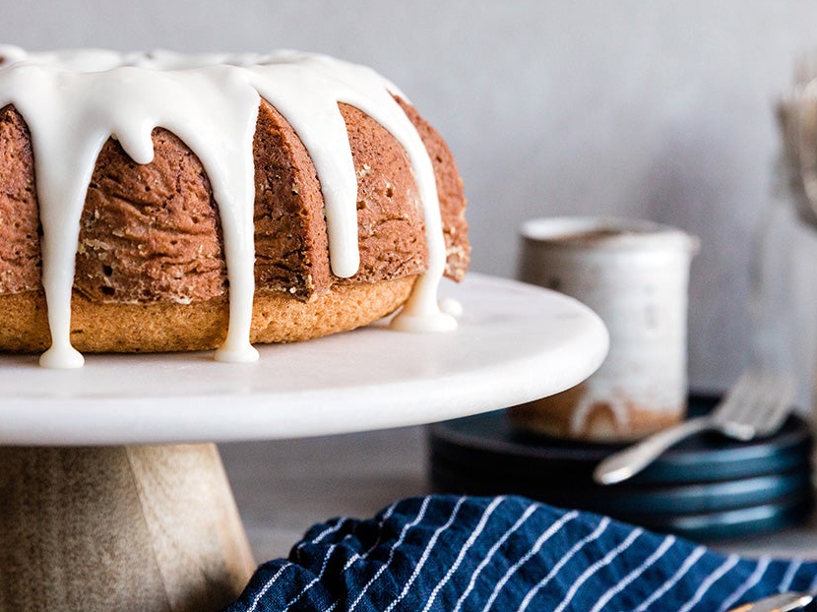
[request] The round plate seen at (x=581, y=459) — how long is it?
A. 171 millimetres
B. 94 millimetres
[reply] A
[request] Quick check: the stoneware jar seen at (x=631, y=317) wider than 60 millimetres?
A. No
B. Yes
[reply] B
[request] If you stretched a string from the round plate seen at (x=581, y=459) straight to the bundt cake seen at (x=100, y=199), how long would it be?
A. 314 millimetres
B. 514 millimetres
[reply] A
